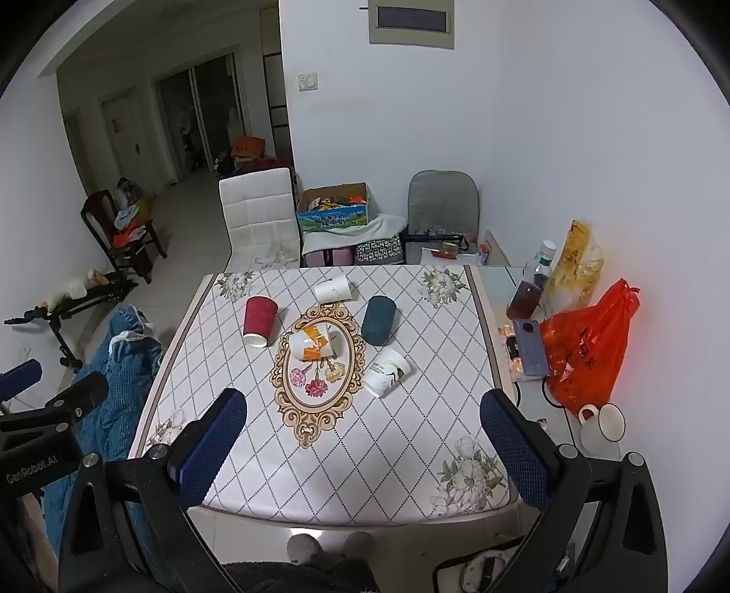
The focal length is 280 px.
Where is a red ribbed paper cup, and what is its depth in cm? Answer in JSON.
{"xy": [262, 309], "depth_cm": 67.0}
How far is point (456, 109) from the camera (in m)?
1.067
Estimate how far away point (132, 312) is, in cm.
105.0
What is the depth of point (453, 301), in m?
0.774
